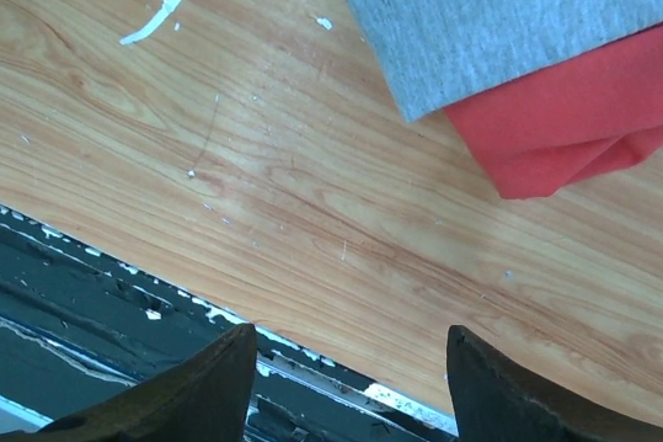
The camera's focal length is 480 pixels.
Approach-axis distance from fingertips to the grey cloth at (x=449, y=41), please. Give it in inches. About 2.9 in along the axis.
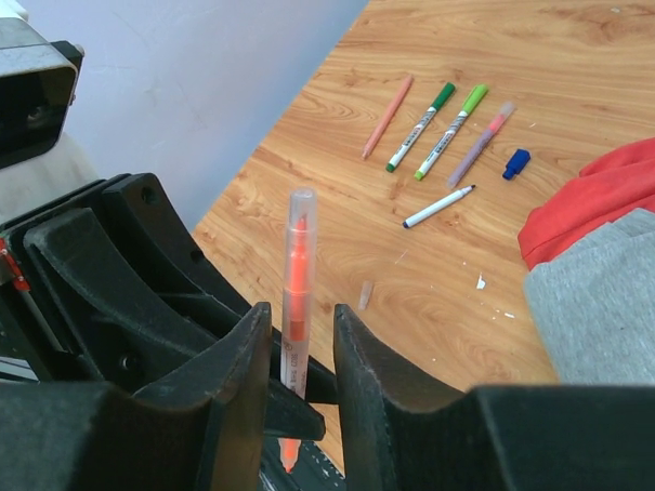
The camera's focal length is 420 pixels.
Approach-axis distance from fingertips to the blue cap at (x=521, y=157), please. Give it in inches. About 10.8 in along the axis.
